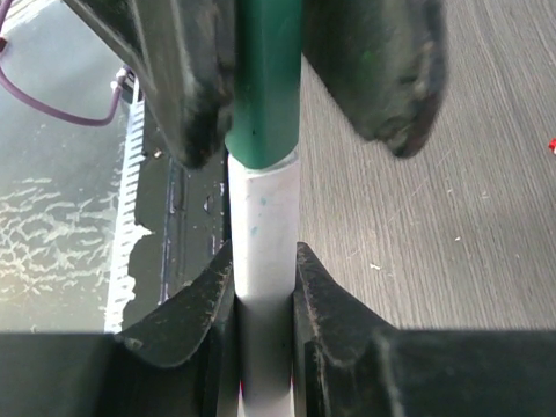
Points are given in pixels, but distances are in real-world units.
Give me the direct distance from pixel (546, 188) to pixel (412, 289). About 10.3cm, straight-line.
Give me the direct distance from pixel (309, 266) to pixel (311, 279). About 1.0cm, straight-line.
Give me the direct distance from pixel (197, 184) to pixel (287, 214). About 37.8cm, straight-line.
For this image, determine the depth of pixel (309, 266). Roughly 11.9cm from the viewpoint.
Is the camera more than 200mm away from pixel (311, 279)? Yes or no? No
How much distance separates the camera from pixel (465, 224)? Estimated at 32.5cm.
